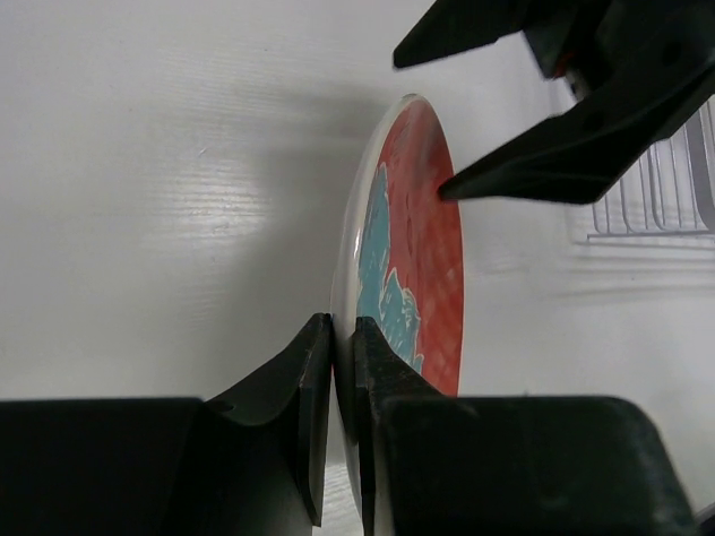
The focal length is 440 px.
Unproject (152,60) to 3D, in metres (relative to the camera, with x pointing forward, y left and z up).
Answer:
(0.246, 0.114, 0.115)

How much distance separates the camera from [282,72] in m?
0.28

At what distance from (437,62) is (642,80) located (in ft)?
0.69

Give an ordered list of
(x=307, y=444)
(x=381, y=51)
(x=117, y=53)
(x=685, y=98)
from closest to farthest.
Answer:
(x=307, y=444) < (x=685, y=98) < (x=117, y=53) < (x=381, y=51)

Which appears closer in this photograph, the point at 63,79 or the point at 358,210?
the point at 358,210

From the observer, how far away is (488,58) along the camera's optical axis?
0.37m

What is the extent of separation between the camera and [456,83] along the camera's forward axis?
351 millimetres

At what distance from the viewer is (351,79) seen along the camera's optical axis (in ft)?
1.00

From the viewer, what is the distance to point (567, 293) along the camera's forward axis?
0.38m

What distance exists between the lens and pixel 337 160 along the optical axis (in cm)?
29.1

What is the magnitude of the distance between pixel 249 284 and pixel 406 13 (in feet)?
0.79

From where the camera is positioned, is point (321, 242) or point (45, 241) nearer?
point (45, 241)

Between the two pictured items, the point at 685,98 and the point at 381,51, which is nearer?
the point at 685,98

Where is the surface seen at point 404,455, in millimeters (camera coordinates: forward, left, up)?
(31, -3, -13)

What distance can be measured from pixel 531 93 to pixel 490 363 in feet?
0.80

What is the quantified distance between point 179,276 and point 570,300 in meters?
0.32

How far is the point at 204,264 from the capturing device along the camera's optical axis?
0.24m

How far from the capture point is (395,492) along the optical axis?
0.03 metres

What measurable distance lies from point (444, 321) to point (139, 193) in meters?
0.17

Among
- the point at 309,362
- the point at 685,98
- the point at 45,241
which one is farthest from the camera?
the point at 45,241

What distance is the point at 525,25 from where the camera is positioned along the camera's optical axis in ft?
0.81

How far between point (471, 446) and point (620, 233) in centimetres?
47.0

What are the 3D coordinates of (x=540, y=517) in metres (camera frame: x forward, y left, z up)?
(0.028, -0.012, -0.016)
